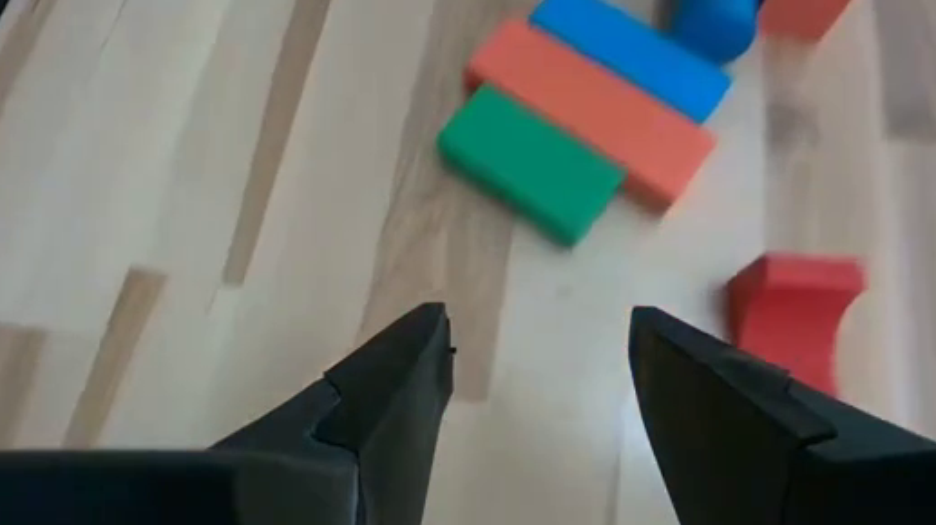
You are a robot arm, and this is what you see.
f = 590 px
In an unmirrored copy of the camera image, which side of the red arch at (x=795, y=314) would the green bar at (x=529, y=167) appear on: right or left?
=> left
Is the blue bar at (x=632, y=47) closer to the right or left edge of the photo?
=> right
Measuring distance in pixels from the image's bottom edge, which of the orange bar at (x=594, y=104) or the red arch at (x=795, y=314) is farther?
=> the orange bar
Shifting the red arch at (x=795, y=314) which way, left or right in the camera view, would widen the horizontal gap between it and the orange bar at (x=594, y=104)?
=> right
